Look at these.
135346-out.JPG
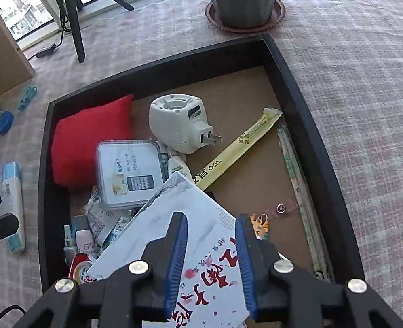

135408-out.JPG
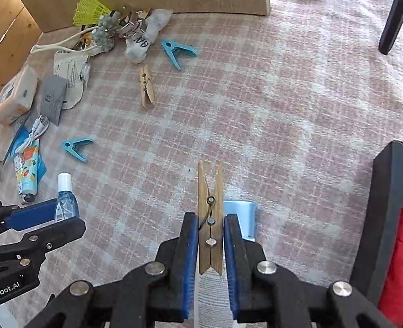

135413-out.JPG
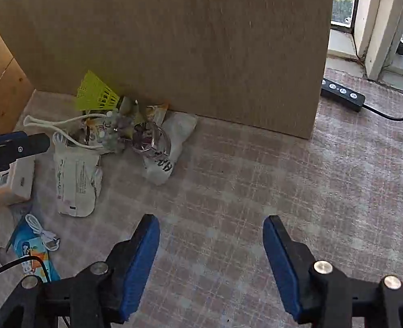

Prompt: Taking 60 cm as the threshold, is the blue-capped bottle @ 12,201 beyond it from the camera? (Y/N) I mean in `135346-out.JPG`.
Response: N.

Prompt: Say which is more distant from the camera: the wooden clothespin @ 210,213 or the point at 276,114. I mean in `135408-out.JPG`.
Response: The point at 276,114.

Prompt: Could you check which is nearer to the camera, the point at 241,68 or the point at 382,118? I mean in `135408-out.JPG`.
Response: The point at 382,118.

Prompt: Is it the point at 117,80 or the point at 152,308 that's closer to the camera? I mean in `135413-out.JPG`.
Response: The point at 152,308.

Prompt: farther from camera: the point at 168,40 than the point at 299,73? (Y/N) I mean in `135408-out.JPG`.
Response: Y.

